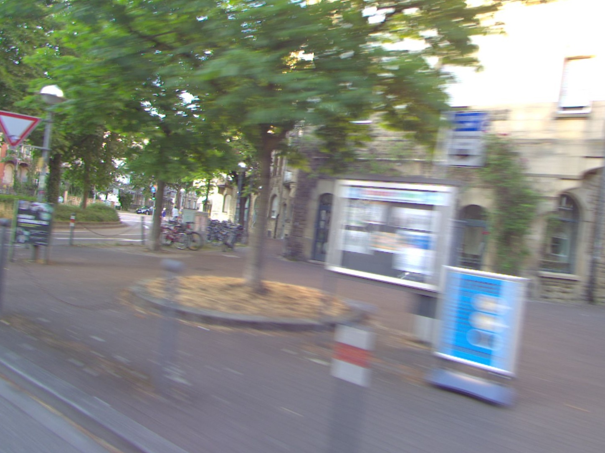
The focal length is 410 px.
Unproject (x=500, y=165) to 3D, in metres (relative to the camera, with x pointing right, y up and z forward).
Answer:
(6.11, 1.82, 12.28)

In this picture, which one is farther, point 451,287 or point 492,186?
point 492,186

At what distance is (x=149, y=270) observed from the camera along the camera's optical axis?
10.1 m

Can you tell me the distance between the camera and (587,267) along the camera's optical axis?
1303 cm

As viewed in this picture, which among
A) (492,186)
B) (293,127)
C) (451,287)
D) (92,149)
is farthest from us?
(92,149)

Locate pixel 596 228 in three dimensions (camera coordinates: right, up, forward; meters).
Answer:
(9.91, -0.05, 13.16)

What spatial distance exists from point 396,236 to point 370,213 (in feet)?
1.34

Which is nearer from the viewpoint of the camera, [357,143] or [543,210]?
[357,143]

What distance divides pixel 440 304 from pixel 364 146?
16.2ft

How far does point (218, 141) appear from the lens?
12357 millimetres

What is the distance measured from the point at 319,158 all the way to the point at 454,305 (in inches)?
495

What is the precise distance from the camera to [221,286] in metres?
7.32

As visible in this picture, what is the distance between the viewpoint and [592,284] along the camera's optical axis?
13139mm

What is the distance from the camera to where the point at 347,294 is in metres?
9.59

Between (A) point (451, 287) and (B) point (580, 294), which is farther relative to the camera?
(B) point (580, 294)

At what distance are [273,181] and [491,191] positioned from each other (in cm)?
842

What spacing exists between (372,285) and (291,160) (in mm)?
4726

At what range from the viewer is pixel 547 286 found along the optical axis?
12.4m

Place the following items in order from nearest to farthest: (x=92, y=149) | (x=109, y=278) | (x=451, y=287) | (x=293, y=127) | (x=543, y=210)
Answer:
1. (x=451, y=287)
2. (x=293, y=127)
3. (x=109, y=278)
4. (x=543, y=210)
5. (x=92, y=149)

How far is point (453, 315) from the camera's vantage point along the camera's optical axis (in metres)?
4.10

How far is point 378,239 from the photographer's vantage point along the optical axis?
15.2 feet

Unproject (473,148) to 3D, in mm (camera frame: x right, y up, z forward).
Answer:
(2299, 1008, 5385)

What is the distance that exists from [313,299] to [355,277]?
3035 mm
